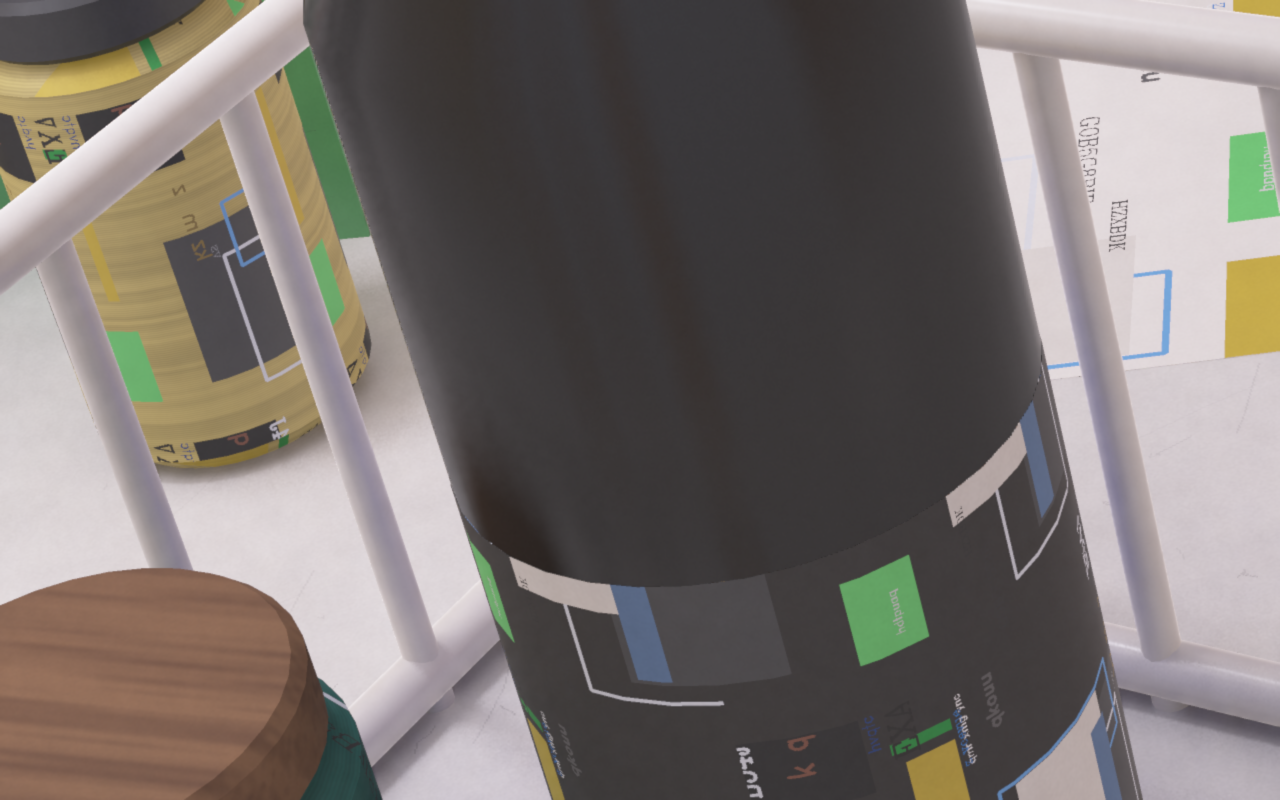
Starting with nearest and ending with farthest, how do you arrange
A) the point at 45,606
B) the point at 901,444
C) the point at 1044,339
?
the point at 901,444, the point at 45,606, the point at 1044,339

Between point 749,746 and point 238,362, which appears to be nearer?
point 749,746

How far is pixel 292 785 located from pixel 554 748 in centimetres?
3.9

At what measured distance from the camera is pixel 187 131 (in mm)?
729

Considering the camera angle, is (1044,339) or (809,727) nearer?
(809,727)

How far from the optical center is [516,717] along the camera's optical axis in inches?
31.88

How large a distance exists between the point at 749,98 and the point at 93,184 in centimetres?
22.0

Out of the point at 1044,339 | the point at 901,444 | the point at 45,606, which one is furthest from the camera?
the point at 1044,339

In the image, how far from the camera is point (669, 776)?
584mm

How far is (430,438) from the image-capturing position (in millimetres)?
902

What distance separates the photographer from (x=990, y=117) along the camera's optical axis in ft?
1.866

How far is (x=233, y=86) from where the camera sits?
73.6 cm

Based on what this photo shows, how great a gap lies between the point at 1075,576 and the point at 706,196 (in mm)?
103

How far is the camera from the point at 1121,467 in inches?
28.85

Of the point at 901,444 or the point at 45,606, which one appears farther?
the point at 45,606

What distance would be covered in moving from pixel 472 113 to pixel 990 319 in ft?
0.274

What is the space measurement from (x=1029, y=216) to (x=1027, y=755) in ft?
1.118

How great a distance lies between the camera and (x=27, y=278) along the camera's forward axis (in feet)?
3.299

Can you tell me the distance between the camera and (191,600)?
62.1 cm

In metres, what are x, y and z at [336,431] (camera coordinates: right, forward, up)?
(-0.058, 0.781, -0.006)

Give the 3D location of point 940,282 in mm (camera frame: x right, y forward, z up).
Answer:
(40, 552, 16)

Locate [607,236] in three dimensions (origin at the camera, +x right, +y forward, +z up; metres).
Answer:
(-0.004, 0.531, 0.021)

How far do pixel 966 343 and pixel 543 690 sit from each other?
0.274ft
